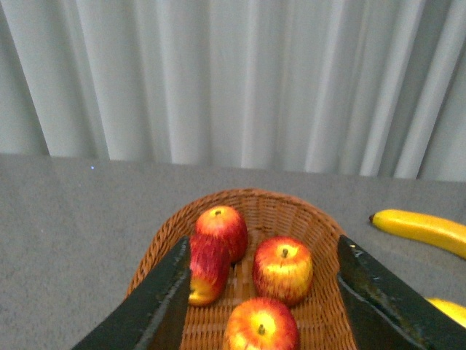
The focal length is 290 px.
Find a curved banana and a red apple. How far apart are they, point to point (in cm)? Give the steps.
Curved banana: pixel (444, 233), depth ≈ 41.7 cm
Red apple: pixel (222, 222), depth ≈ 35.6 cm
Gap across the image ≈ 32.1 cm
Depth gap = 41.7 − 35.6 = 6.1 cm
Total distance = √(gap across the image² + depth gap²) = √(32.1² + 6.1²) = 32.7 cm
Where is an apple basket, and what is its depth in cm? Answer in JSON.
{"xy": [271, 213], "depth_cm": 43.1}
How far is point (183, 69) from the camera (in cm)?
57.8
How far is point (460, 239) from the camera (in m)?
0.406
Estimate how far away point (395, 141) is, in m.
0.616
